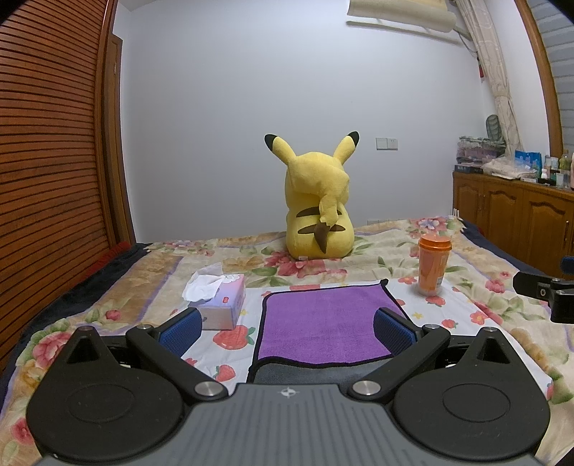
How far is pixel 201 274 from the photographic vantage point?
56.9cm

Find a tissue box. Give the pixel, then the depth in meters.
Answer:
[219,305], 0.483 meters

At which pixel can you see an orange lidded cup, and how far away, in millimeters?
(432, 265), 534 millimeters

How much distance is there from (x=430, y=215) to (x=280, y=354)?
1.905 m

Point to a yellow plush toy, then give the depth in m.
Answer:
[318, 208], 0.851 m

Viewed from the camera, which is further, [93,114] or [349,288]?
[93,114]

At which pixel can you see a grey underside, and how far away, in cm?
(305, 375), 33.9 cm

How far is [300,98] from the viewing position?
63.91 inches

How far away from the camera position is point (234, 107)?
1.622m

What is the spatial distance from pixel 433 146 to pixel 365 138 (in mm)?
562

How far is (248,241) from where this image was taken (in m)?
1.103

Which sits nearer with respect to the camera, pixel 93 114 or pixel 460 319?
pixel 460 319

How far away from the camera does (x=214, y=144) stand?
1699 mm

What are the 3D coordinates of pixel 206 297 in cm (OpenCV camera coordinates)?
(-16.1, 9.6, 49.5)

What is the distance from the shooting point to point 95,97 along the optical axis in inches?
26.58

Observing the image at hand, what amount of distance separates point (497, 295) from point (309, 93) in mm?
1661

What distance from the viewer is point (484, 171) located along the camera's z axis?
4.643 ft

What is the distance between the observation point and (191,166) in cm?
173.4

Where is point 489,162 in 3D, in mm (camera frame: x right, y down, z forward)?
(1368, -592, 1386)

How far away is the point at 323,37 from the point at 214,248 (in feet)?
5.462

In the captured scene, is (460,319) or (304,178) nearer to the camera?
(460,319)

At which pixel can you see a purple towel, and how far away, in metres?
(323, 318), 0.514 metres

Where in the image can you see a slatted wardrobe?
(47, 143)
